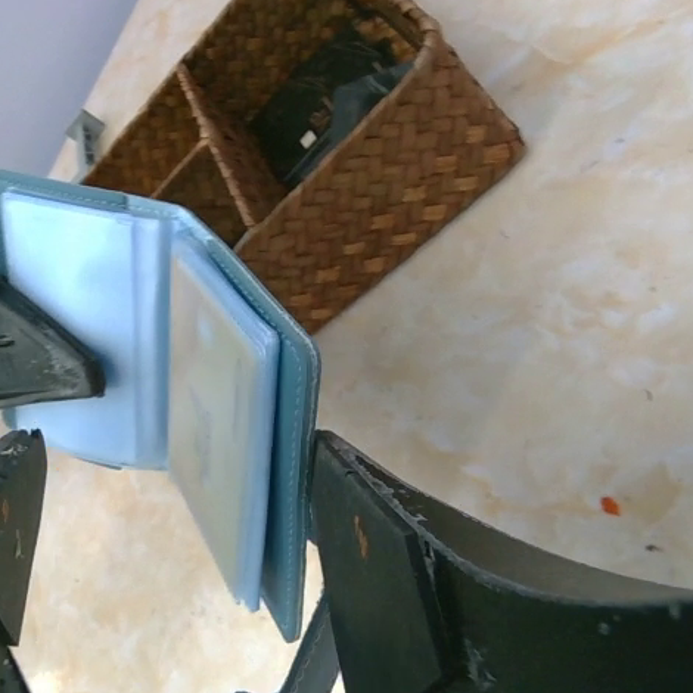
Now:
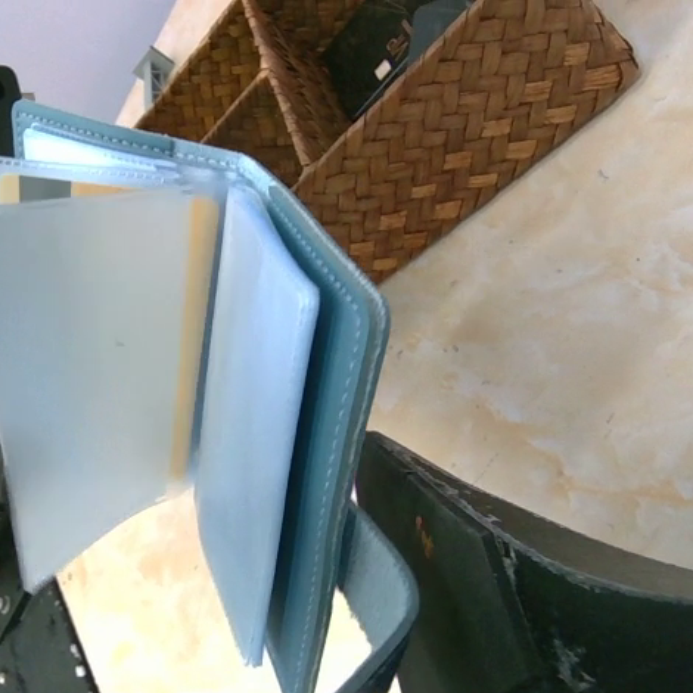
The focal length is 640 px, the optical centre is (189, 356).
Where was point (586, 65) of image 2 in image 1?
[483, 143]
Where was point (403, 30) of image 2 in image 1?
[324, 105]
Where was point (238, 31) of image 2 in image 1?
[174, 102]
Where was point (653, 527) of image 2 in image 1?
[569, 536]
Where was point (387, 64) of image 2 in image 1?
[311, 134]
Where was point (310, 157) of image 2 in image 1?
[254, 218]
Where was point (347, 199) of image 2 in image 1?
[287, 256]
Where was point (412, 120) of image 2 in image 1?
[343, 187]
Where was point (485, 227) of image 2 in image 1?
[408, 280]
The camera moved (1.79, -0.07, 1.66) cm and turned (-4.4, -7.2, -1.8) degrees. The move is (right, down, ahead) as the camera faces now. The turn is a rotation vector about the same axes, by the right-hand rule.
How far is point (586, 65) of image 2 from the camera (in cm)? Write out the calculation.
In image 1: (483, 143)
Lens distortion: small
Corrected for the turn = (483, 143) rotated by (4.4, 7.2, 1.8) degrees = (606, 81)
Disparity in x = 606 - 586 = 20 px
Pixels from centre = 606 - 189 = 417 px
Depth = (focal length * move right - pixels from centre * move ahead) / disparity = (640 * 1.79 - 417 * 1.66) / 20 = (1145.6 - 692.22) / 20 = 453.38 / 20 = 22.7 cm
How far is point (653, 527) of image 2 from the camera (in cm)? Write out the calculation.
In image 1: (569, 536)
Lens distortion: too large to triangulate
Estimated depth: about 19.3 cm
